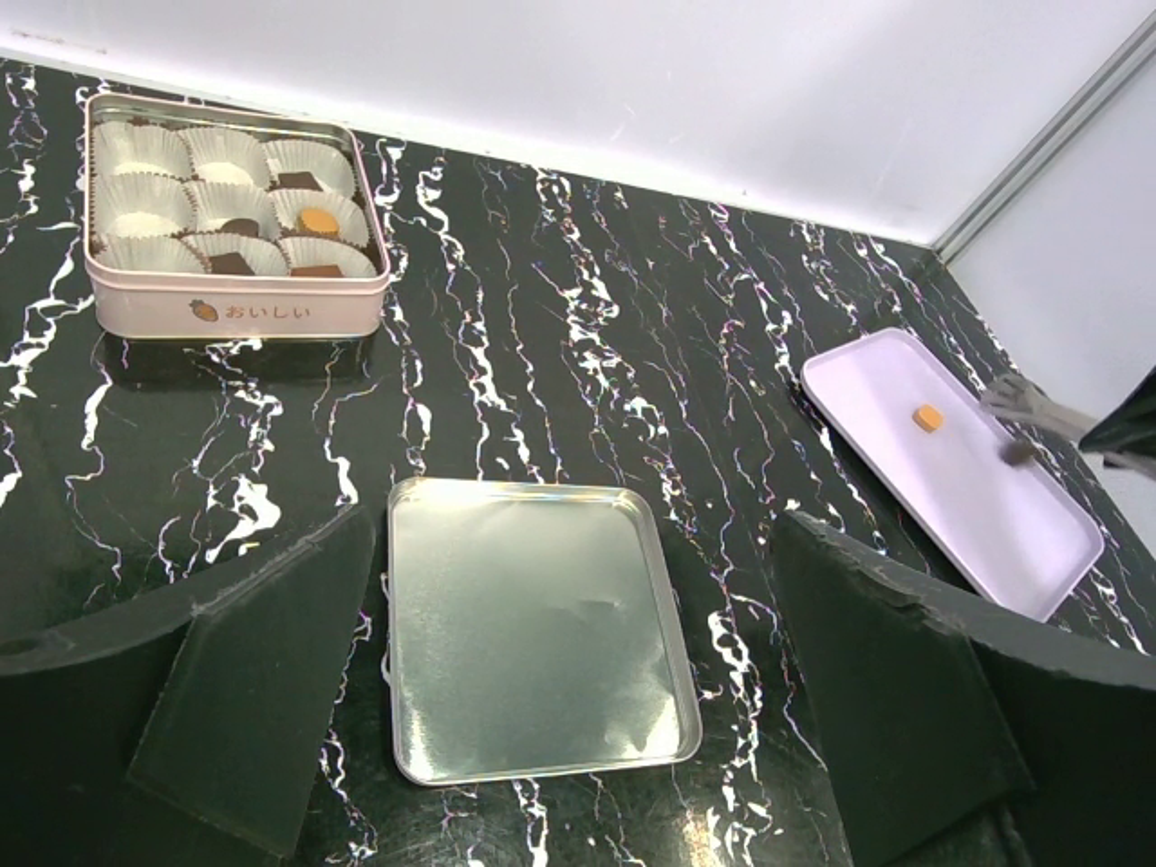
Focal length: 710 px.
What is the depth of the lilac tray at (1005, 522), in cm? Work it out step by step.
True span ≈ 31.1 cm
Edge pixels: (839, 348), (1070, 592)
Span in pixels = √((1070 − 839)² + (592 − 348)²) = 336 px
Distance = focal length × true span ÷ span in pixels = 710 × 31.1 ÷ 336 = 65.7 cm
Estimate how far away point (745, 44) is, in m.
0.71
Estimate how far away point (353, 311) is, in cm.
49.5
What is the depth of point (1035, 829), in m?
0.07
